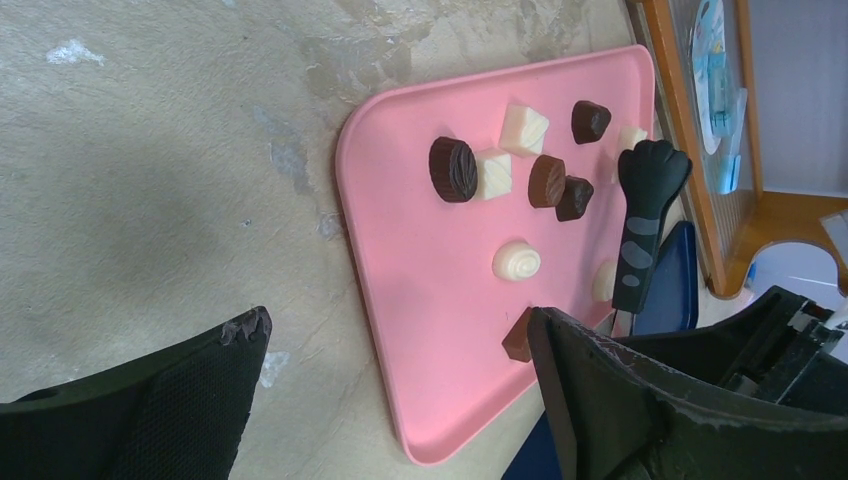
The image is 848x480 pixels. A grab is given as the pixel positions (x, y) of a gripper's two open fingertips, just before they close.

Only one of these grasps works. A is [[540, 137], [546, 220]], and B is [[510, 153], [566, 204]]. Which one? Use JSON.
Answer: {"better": "A", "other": "blocked"}

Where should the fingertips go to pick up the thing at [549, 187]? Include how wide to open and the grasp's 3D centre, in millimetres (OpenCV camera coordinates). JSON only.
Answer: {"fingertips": [[539, 230], [545, 128]], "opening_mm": 69, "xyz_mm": [76, -43, 292]}

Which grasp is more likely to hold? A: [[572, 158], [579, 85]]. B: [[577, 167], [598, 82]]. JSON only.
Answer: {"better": "B", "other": "slips"}

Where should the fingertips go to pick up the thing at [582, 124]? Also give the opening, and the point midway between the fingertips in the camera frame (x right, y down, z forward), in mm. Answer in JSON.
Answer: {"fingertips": [[581, 157], [586, 85]], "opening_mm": 50, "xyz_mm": [111, -88, 310]}

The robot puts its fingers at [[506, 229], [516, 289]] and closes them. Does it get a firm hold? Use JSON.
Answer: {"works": true}

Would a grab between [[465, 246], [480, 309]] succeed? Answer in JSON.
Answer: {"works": false, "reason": "misses"}

